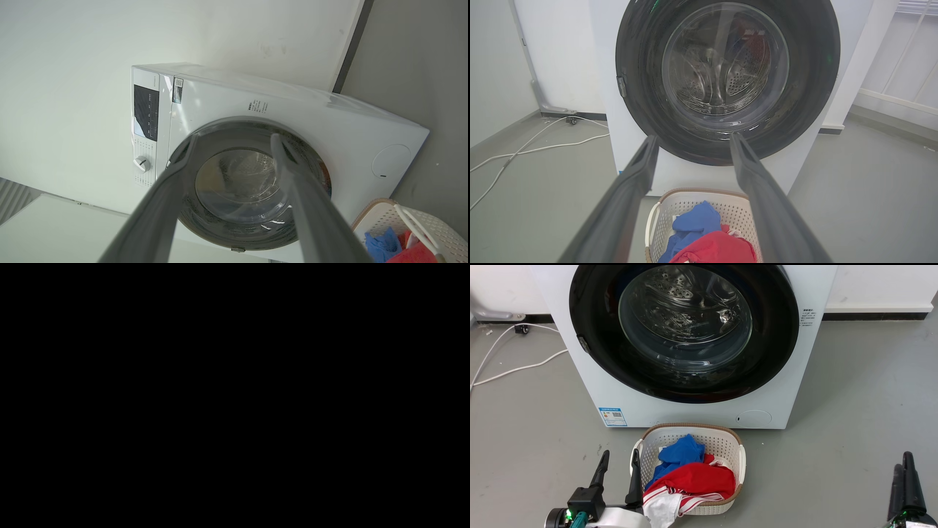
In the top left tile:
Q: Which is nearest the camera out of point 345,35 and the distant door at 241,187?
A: distant door at 241,187
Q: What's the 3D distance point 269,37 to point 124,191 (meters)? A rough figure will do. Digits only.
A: 1.51
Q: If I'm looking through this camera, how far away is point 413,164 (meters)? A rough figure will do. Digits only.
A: 0.52
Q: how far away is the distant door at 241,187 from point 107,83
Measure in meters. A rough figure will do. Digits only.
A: 1.05
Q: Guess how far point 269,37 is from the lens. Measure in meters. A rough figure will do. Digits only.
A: 0.93
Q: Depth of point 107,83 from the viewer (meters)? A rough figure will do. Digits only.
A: 1.10
